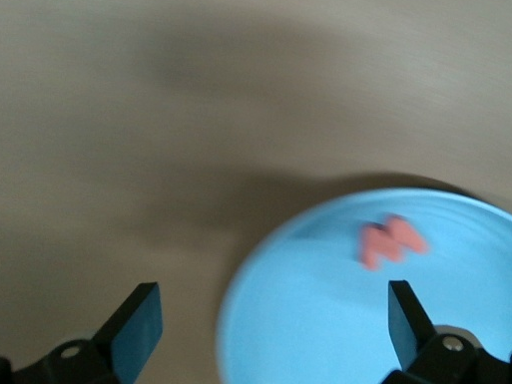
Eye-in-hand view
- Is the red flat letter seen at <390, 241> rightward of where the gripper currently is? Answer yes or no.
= yes
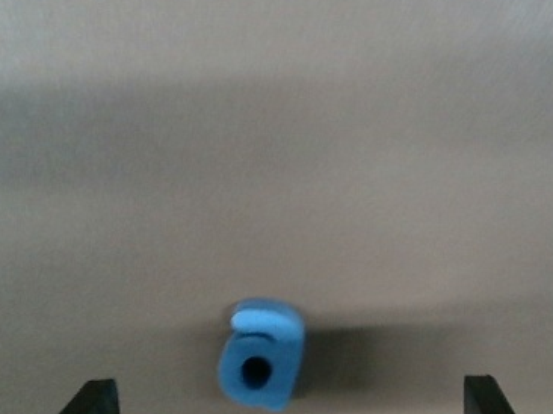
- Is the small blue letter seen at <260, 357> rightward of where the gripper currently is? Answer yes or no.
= no
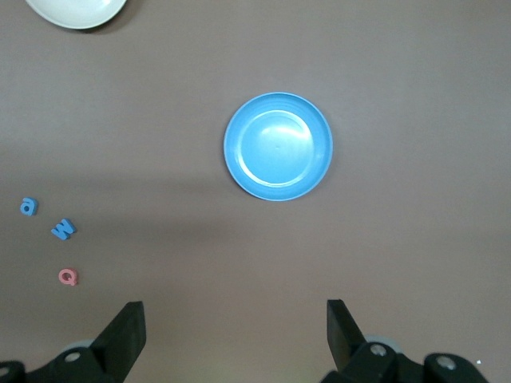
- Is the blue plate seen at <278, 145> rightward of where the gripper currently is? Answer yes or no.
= yes
